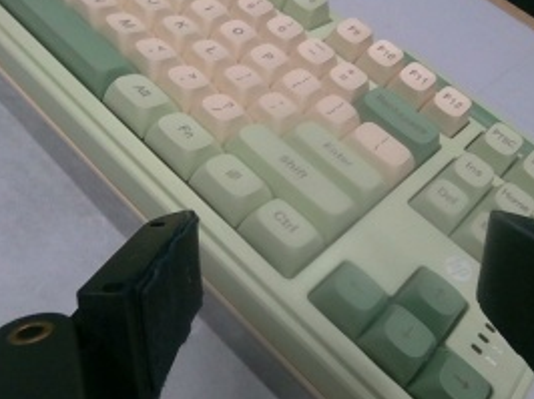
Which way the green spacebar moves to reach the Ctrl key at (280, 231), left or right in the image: right.
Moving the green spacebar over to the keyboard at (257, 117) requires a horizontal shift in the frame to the right.
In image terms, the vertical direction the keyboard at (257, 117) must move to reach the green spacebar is up.
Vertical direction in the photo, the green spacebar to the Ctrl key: down.
